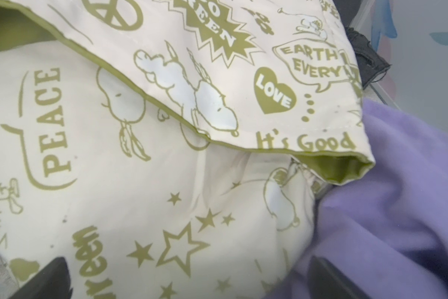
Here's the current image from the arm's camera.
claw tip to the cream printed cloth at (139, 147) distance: 0.06 m
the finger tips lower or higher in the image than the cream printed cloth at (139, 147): lower
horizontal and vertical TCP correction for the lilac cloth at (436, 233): 0.10 m right; 0.01 m up
